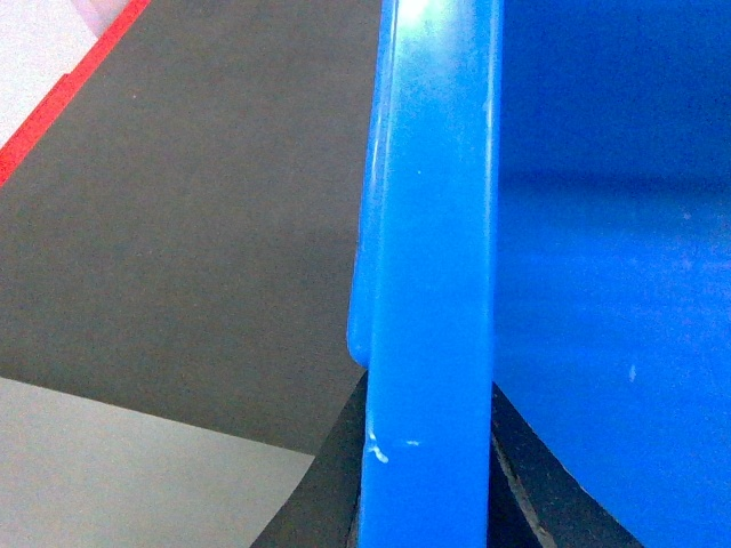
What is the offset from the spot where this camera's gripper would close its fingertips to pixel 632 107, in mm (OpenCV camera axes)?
(106, -103, 107)

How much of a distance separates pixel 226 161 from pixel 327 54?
217 millimetres

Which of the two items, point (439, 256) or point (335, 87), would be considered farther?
point (335, 87)

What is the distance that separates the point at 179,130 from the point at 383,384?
59.2 cm

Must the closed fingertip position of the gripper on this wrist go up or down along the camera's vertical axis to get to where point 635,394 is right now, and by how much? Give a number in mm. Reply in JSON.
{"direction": "down", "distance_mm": 30}

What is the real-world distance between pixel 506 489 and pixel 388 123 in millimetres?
60

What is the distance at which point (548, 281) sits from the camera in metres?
0.241

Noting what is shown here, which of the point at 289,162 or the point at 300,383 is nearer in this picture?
the point at 300,383

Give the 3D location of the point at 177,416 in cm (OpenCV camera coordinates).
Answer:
(-14.8, 9.8, 34.2)

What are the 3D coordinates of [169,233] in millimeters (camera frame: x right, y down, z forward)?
(-212, -53, 471)

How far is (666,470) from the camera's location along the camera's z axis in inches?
8.29

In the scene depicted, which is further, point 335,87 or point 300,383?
point 335,87

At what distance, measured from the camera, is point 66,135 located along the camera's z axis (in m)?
0.563

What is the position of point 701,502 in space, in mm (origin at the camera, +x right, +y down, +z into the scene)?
(146, 98, 206)

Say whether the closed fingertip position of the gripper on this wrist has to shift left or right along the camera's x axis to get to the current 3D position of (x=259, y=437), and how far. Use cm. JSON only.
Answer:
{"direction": "left", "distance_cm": 9.2}

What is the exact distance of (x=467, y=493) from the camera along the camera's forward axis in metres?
0.059

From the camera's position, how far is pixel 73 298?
43.3 cm

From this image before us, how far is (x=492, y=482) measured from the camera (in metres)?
0.078

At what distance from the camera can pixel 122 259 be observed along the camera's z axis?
0.457 metres

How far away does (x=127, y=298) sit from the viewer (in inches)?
16.80

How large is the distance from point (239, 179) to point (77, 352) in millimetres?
229

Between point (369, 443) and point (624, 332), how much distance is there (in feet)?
0.668

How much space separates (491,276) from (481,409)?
0.018 metres

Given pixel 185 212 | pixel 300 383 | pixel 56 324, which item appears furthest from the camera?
pixel 185 212

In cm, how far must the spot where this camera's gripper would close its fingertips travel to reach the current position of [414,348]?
4.1

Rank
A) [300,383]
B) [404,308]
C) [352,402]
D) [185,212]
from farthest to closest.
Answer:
1. [185,212]
2. [300,383]
3. [352,402]
4. [404,308]

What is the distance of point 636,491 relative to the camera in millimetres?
210
